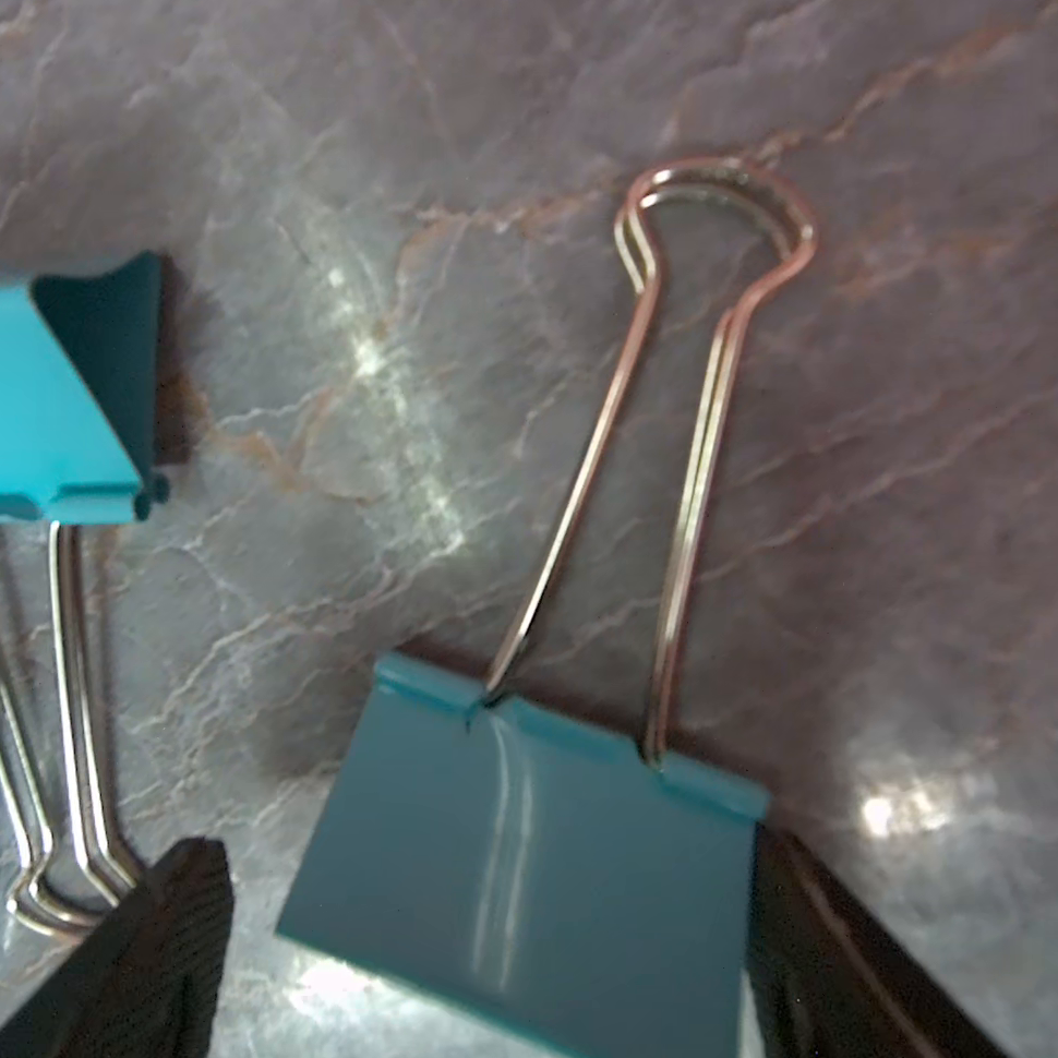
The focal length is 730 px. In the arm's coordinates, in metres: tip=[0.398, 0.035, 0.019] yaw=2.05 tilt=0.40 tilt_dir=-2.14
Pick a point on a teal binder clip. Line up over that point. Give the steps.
Teal binder clip: at (517, 932)
Where the gripper would land: (477, 887)
Gap right in the picture ≈ 0.007 m
Gap up in the picture ≈ 0.003 m
Picture right, in the arm's axes = (cos(yaw), sin(yaw)) = (cos(2.05), sin(2.05)) = (-0.461, 0.887)
Picture up, in the arm's axes = (-sin(yaw), cos(yaw)) = (-0.887, -0.461)
Move = gap right × picture right + gap up × picture up = 0.007 × (-0.461, 0.887) + 0.003 × (-0.887, -0.461) = (-0.006, 0.005) m
New position = tip + move = (0.398, 0.035) + (-0.006, 0.005) = (0.392, 0.040) m
Distance to move = √((-0.006)² + 0.005²) = 0.008 m
Lined up before moving (within 0.02 m)? 0.008 < 0.02, so yes
